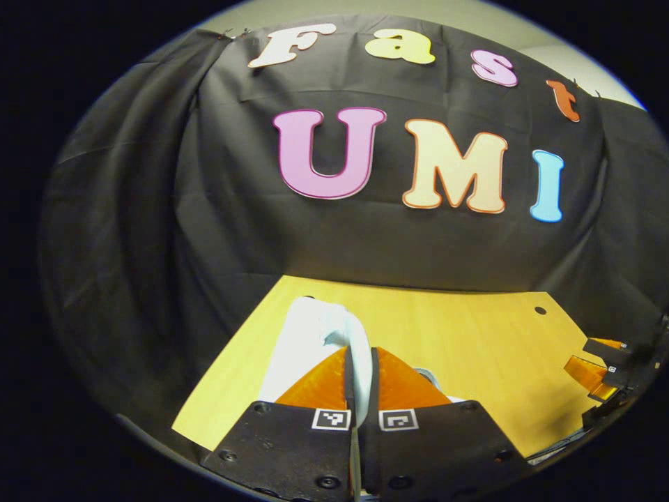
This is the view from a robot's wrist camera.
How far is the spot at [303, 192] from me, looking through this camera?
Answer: 64.4 centimeters from the camera.
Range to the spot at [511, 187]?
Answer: That's 51.7 centimeters.
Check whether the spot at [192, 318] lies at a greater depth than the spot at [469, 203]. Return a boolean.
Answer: True
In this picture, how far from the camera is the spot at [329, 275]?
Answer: About 79.6 centimeters.
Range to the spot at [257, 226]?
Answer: About 73.1 centimeters.
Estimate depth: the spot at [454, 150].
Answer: Close to 50.7 centimeters.
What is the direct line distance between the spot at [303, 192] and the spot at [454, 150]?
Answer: Around 46.6 centimeters.
